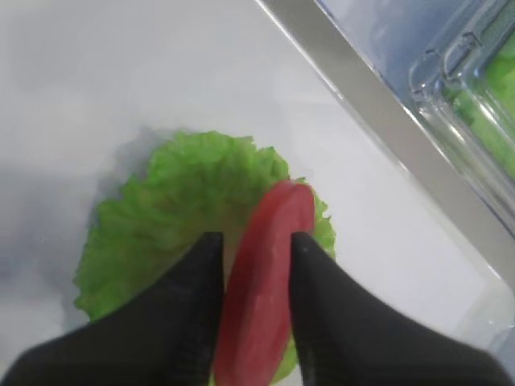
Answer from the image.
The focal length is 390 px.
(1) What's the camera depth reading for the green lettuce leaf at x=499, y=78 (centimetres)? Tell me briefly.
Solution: Maybe 17.5 cm.
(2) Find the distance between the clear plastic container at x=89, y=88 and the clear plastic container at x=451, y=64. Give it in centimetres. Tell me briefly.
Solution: approx 16.4 cm
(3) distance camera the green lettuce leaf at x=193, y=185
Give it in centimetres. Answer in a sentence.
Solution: It's about 17.6 cm away.
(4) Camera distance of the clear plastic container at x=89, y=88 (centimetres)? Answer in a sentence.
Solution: The clear plastic container at x=89, y=88 sits about 18.4 cm away.
